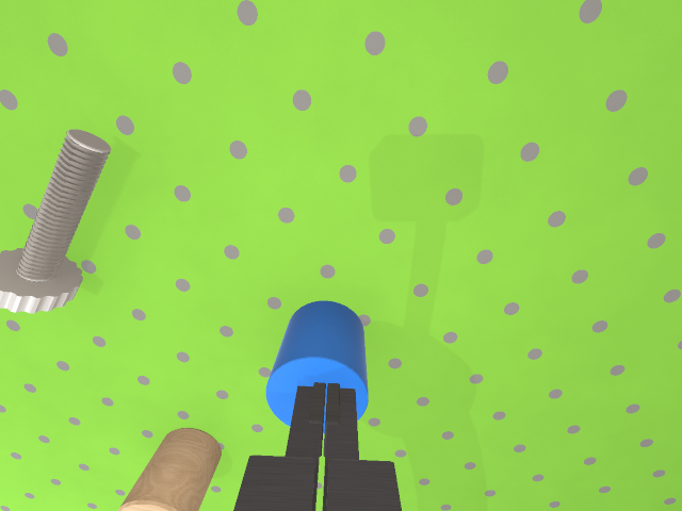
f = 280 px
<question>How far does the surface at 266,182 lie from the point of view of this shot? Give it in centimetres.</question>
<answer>roughly 15.1 cm</answer>
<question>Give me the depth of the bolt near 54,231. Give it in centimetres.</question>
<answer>roughly 14.0 cm</answer>
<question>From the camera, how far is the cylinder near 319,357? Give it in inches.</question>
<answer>roughly 5.1 in</answer>
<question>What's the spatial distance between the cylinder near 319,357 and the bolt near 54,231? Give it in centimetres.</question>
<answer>roughly 14.5 cm</answer>
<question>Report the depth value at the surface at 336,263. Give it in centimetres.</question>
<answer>roughly 16.7 cm</answer>
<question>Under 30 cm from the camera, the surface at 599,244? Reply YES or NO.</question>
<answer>YES</answer>
